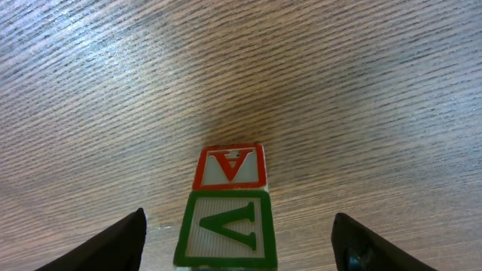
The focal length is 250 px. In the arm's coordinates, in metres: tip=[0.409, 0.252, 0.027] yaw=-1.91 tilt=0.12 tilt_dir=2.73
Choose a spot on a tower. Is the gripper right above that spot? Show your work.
Tower: at (226, 197)
Going straight down, the gripper lands at: (239, 165)
Offset right in the picture ≈ -0.004 m
Offset up in the picture ≈ 0.014 m, ignoring height (the point only appears below the landing spot because of the viewpoint)
Picture right, in the arm's axes = (cos(yaw), sin(yaw)) = (cos(-1.91), sin(-1.91)) = (-0.333, -0.943)
Picture up, in the arm's axes = (-sin(yaw), cos(yaw)) = (0.943, -0.333)
Move = offset right × picture right + offset up × picture up = -0.004 × (-0.333, -0.943) + 0.014 × (0.943, -0.333) = (0.015, -0.001) m
Goal = tip + move = (0.409, 0.252) + (0.015, -0.001) = (0.424, 0.251) m
Distance to move = √(0.015² + (-0.001)²) = 0.015 m
Lined up (within 0.02 m)? 0.015 < 0.02, so yes
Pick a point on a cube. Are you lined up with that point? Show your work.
Cube: at (230, 167)
Going straight down, the gripper lands at: (239, 165)
Offset right in the picture ≈ -0.003 m
Offset up in the picture ≈ 0.016 m
Picture right, in the arm's axes = (cos(yaw), sin(yaw)) = (cos(-1.91), sin(-1.91)) = (-0.333, -0.943)
Picture up, in the arm's axes = (-sin(yaw), cos(yaw)) = (0.943, -0.333)
Move = offset right × picture right + offset up × picture up = -0.003 × (-0.333, -0.943) + 0.016 × (0.943, -0.333) = (0.016, -0.002) m
Goal = tip + move = (0.409, 0.252) + (0.016, -0.002) = (0.425, 0.250) m
Distance to move = √(0.016² + (-0.002)²) = 0.016 m
Lined up (within 0.02 m)? 0.016 < 0.02, so yes
